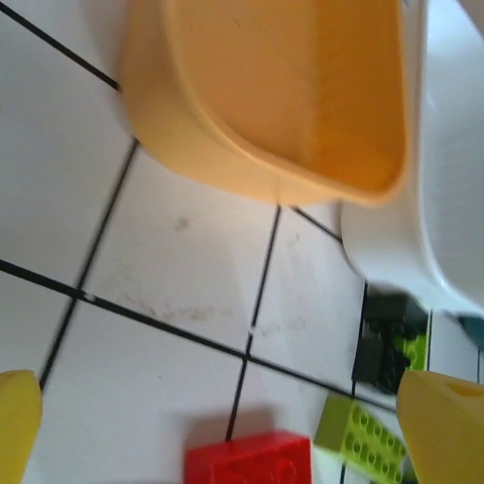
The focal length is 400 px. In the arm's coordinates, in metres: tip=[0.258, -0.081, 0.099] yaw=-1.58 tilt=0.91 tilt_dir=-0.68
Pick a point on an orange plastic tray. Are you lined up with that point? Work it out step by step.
Orange plastic tray: pixel (266, 100)
Where the gripper would land if it went straight down: (79, 362)
Offset right in the image ~ 0.107 m
Offset up in the image ~ 0.156 m
Image right, in the arm's axes = (cos(yaw), sin(yaw)) = (cos(-1.58), sin(-1.58)) = (-0.009, -1.000)
Image up, in the arm's axes = (-sin(yaw), cos(yaw)) = (1.000, -0.009)
Move = offset right * image right + offset up * image up = 0.107 * (-0.009, -1.000) + 0.156 * (1.000, -0.009) = (0.155, -0.108) m
Target = tip + move = (0.258, -0.081) + (0.155, -0.108) = (0.413, -0.189) m
Length of the move = sqrt(0.155**2 + (-0.108)**2) = 0.189 m
Lined up (within 0.02 m)? 0.189 >= 0.02, so no
